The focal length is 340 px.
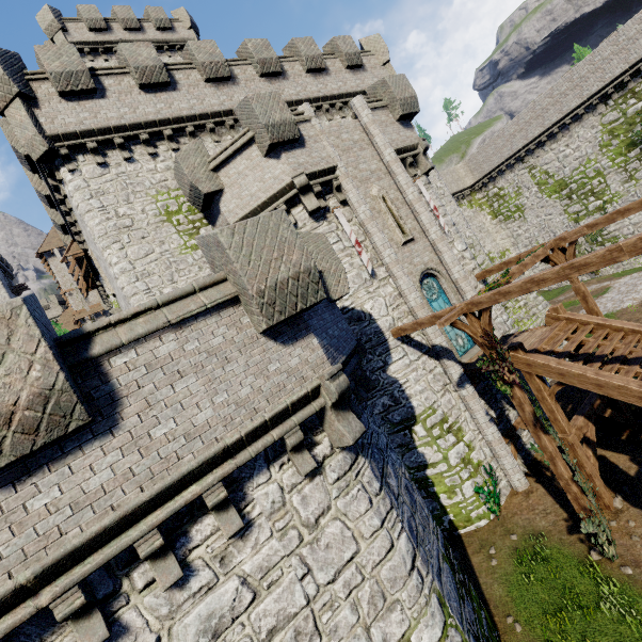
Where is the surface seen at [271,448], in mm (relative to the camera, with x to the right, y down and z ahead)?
(-886, 2268, 6102)

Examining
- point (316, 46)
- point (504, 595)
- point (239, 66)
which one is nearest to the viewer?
point (504, 595)

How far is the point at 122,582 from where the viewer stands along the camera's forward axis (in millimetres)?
4806

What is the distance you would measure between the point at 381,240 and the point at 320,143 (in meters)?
4.46

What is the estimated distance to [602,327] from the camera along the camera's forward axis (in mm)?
11332

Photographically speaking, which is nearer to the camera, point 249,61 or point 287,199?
point 287,199

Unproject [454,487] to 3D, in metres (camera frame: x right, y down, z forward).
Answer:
(4.95, 6.17, 12.75)

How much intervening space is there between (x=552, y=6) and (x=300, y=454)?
11875 centimetres

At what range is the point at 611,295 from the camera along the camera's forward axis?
2430 centimetres

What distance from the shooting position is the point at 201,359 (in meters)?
5.51

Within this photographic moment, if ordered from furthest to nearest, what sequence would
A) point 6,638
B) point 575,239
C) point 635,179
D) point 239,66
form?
point 635,179 > point 239,66 > point 575,239 > point 6,638

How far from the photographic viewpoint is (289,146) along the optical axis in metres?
12.5

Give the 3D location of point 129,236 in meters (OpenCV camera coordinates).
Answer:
(-7.40, -3.28, 13.10)

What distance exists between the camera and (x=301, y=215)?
1291 centimetres

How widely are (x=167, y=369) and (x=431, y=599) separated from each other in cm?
666

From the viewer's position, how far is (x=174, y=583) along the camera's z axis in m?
4.89

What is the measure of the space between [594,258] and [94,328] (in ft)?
29.9

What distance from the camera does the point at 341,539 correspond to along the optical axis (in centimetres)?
622

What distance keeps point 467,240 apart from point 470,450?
1350cm

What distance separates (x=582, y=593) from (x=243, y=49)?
24921mm

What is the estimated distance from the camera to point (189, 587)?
5.11m

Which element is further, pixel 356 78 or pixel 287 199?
pixel 356 78

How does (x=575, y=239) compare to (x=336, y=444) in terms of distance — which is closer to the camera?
(x=336, y=444)
